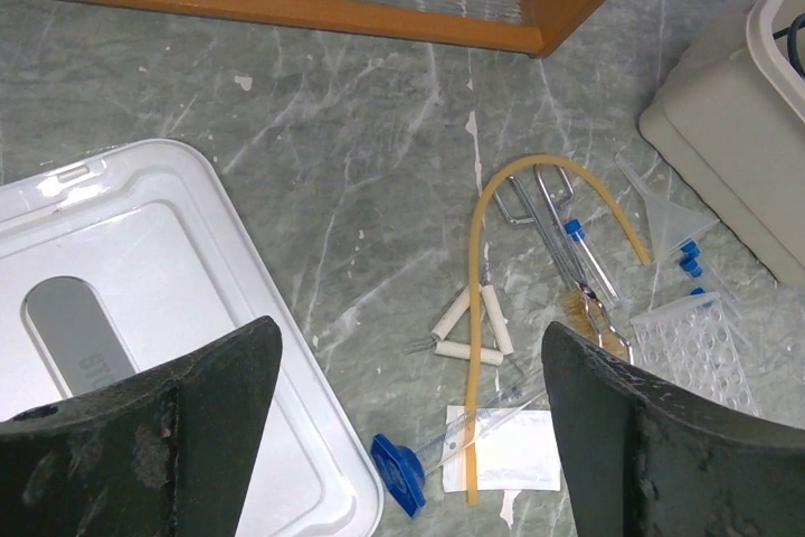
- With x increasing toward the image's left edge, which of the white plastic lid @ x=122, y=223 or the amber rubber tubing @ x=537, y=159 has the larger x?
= the white plastic lid
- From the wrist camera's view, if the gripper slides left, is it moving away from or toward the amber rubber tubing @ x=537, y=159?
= away from
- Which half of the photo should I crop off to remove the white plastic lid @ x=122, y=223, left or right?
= left
